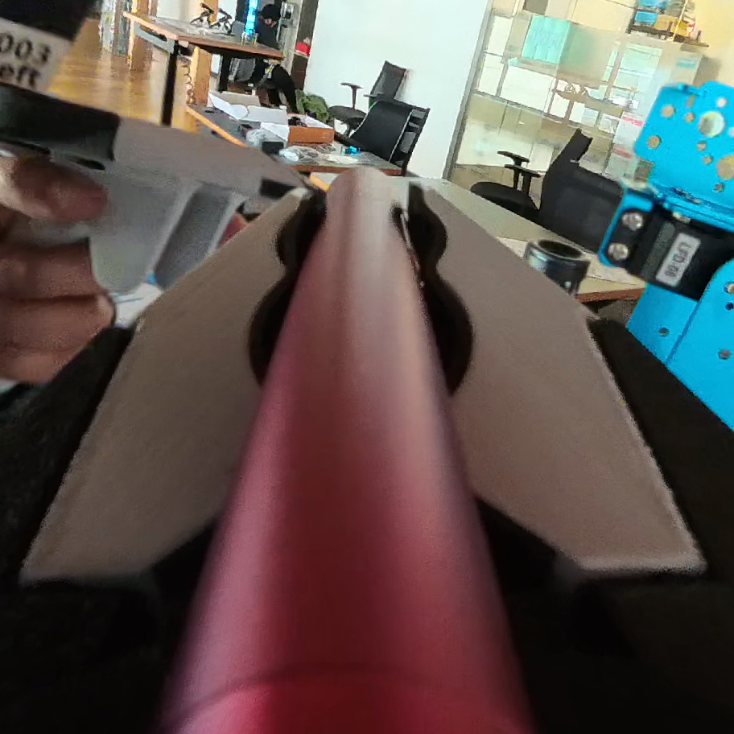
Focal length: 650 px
**Question:** Could you figure out which of the surface at <464, 434> and the surface at <647, 332> is farther away?
**Answer:** The surface at <647, 332>.

**Question:** What's the depth of the surface at <566, 629> in this frame?
**Answer:** About 0.067 m.

**Question:** Compared to the surface at <65, 515>, how much farther from the lens is the surface at <107, 154>?
**Answer:** About 0.129 m.

**Question:** What distance separates the surface at <352, 352> from the surface at <464, 434>?
**Answer:** About 0.016 m.

**Question:** The surface at <352, 352> vs the surface at <407, 111>: is the first one farther from the camera?
**Answer:** No.

